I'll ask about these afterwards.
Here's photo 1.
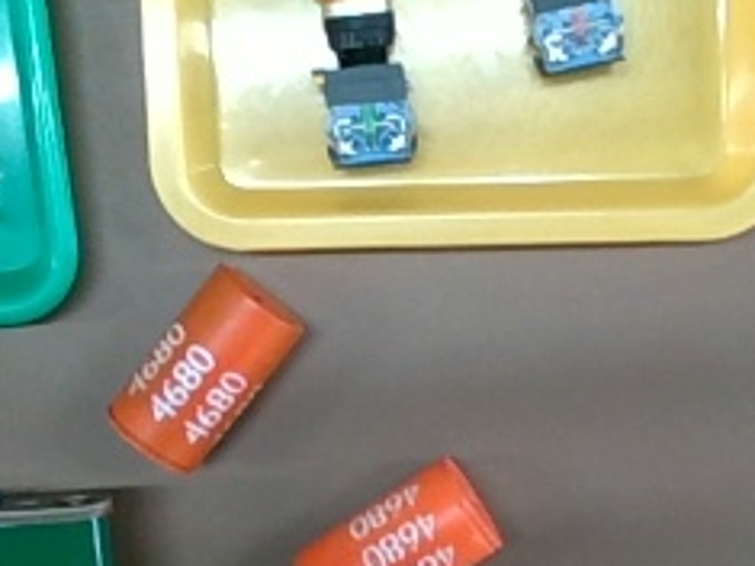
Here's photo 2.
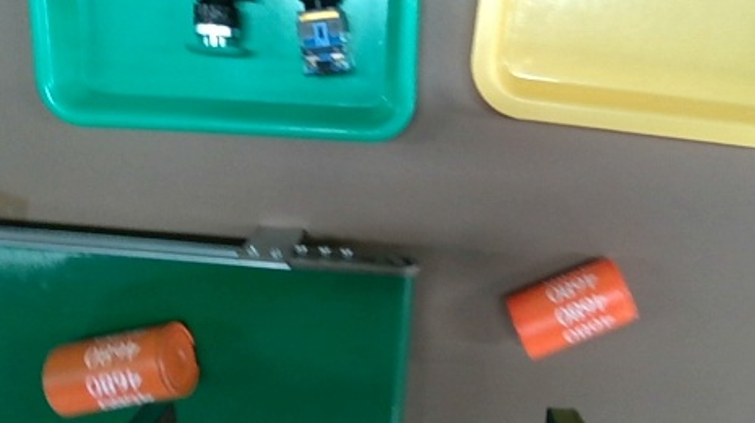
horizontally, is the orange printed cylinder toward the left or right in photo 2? right
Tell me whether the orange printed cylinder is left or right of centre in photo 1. left
